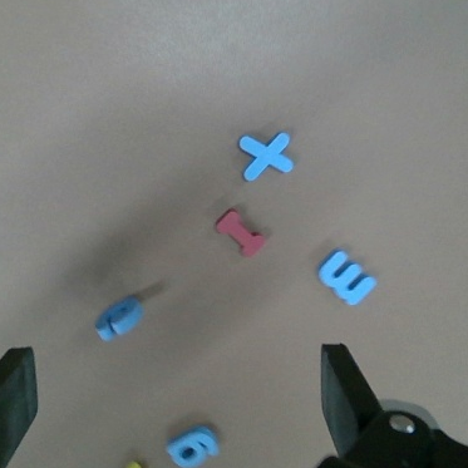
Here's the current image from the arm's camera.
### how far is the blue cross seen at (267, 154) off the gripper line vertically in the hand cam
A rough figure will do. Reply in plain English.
To bring the jaws onto the blue cross seen at (267, 154) vertically in the wrist view, the gripper should travel 6cm up.

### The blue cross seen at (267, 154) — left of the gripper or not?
no

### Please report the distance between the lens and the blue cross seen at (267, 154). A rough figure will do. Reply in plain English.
The estimated depth of the blue cross seen at (267, 154) from the camera is 31cm.

